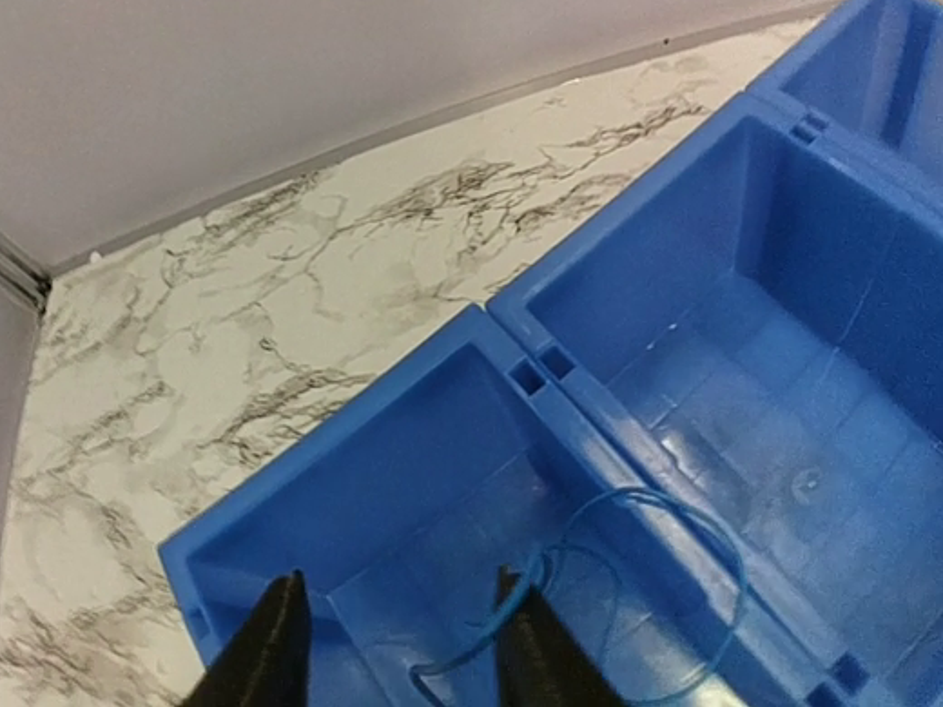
To be in line with the blue bin @ (753, 319), the fingertips should slide 7.3 inches right.
In the gripper's forward direction, the gap from the tips to the blue bin @ (753, 319) measures 7.3 inches.
